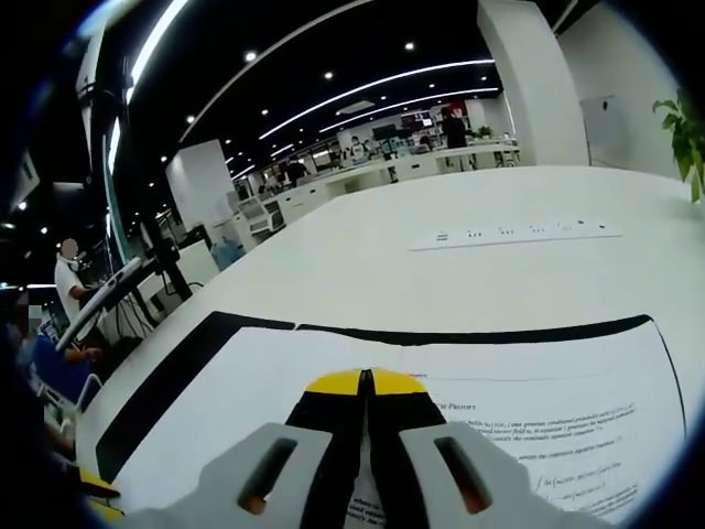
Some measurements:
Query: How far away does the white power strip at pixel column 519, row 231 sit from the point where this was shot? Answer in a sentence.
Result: In this image, the depth of the white power strip at pixel column 519, row 231 is roughly 23.4 cm.
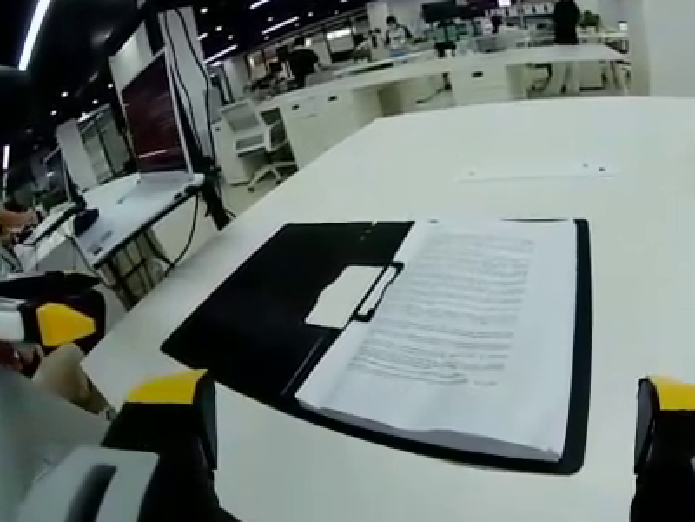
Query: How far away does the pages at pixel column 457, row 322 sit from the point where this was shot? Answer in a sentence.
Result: In this image, the depth of the pages at pixel column 457, row 322 is roughly 31.5 cm.
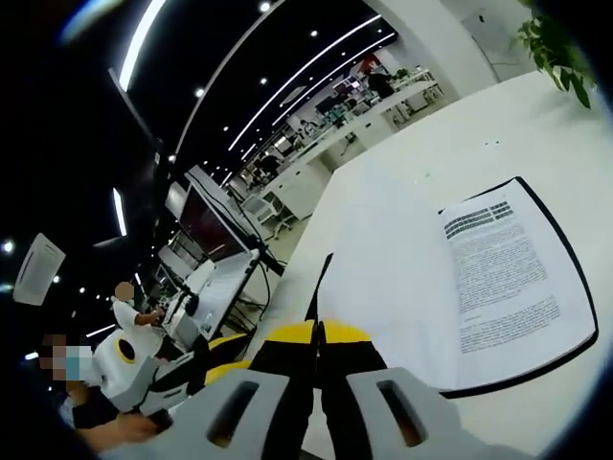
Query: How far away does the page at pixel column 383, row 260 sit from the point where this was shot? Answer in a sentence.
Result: In this image, the depth of the page at pixel column 383, row 260 is roughly 36.3 cm.
